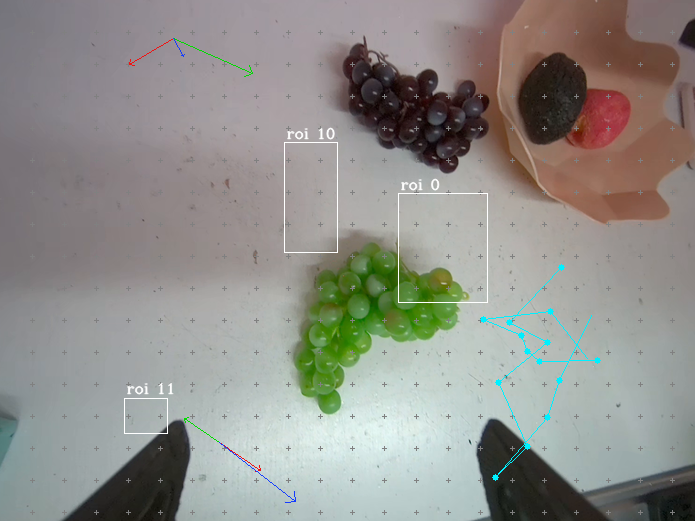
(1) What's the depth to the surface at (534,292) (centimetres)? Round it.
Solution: 36cm
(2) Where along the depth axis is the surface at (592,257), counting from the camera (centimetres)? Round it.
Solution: 39cm
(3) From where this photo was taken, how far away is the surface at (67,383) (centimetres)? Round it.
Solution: 21cm
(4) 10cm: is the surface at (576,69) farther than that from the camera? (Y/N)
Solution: Y
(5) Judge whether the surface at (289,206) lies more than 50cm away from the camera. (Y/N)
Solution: N
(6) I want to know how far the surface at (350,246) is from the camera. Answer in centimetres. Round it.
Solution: 29cm
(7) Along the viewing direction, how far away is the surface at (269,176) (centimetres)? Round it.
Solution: 28cm
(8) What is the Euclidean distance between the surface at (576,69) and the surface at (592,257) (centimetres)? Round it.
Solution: 20cm
